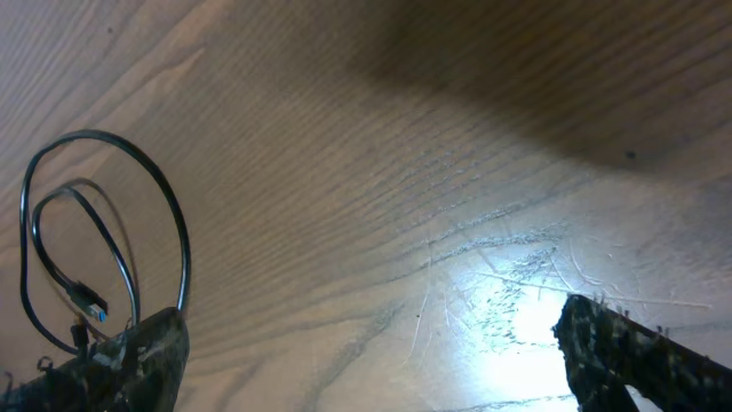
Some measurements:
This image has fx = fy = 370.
1. would 40 cm of forward travel leave the gripper short of the plug seen at (89,302)
Yes or no?
No
2. What lateral offset do the fingertips have to make up to be aligned with the plug seen at (89,302), in centimeters? Round it.
left by 23
